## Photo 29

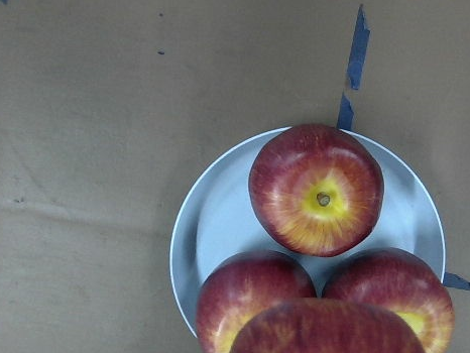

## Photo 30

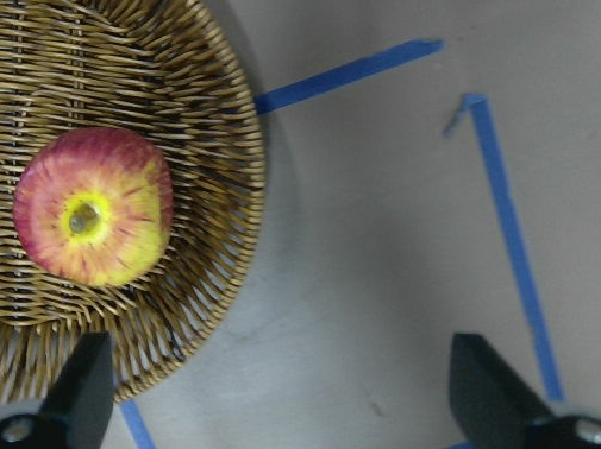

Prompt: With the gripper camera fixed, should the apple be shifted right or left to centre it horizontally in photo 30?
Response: Right

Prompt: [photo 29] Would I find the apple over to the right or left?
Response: Right

